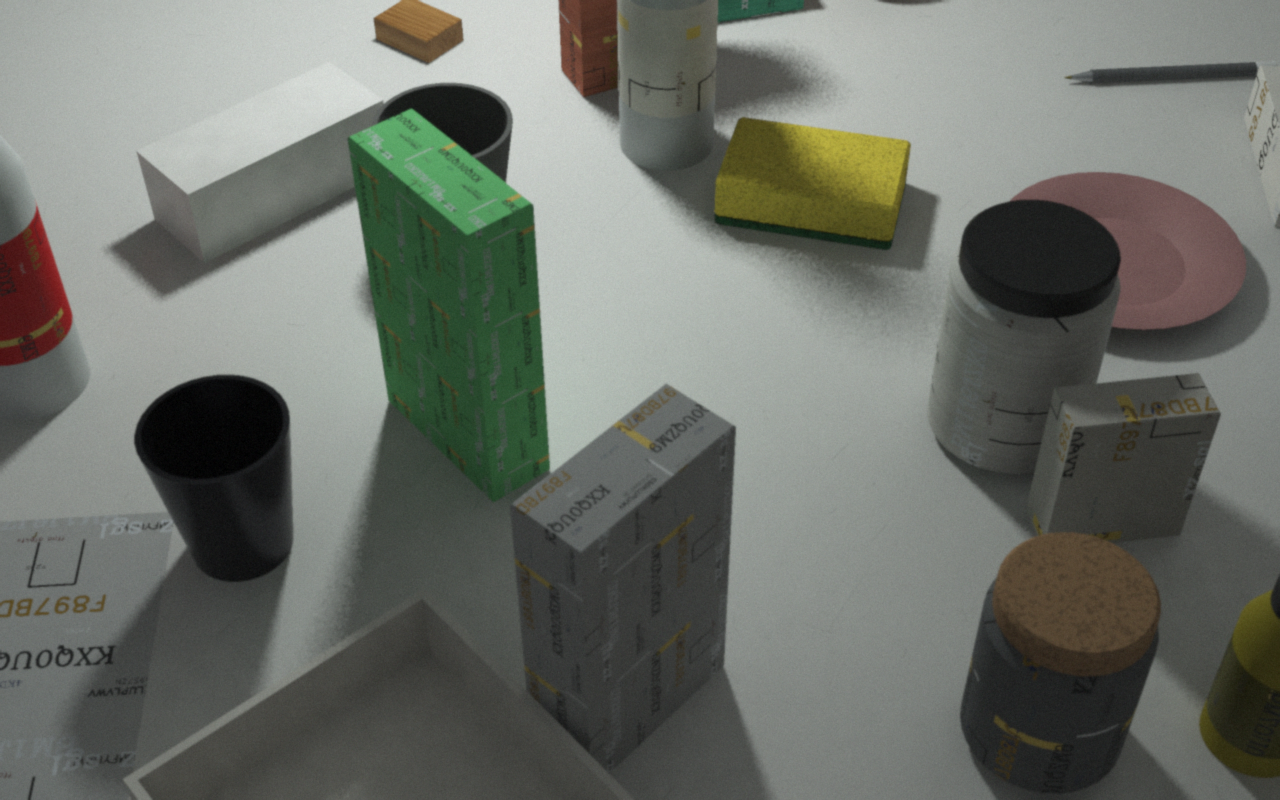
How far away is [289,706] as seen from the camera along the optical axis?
0.73 meters

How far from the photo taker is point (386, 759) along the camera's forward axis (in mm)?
738

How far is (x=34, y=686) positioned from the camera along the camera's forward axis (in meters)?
0.77

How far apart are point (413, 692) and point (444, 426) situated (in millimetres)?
150

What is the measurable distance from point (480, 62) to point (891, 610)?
20.59 inches

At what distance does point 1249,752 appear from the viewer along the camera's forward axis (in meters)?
0.72

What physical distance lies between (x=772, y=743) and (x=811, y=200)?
358mm

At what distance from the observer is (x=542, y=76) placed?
1122mm

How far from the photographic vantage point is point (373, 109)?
101.3 centimetres

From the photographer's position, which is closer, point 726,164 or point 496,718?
point 496,718

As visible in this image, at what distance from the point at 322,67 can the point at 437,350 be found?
1.009 ft

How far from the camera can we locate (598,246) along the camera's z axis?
0.99 metres

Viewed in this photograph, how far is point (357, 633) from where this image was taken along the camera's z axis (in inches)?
29.12

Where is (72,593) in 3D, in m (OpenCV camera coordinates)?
(-0.275, 0.094, 0.809)

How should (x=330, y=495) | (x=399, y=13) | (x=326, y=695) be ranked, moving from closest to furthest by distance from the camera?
(x=326, y=695) < (x=330, y=495) < (x=399, y=13)

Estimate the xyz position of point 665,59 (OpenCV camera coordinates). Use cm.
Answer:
(1.5, -20.2, 99.0)

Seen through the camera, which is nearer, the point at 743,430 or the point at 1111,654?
the point at 1111,654
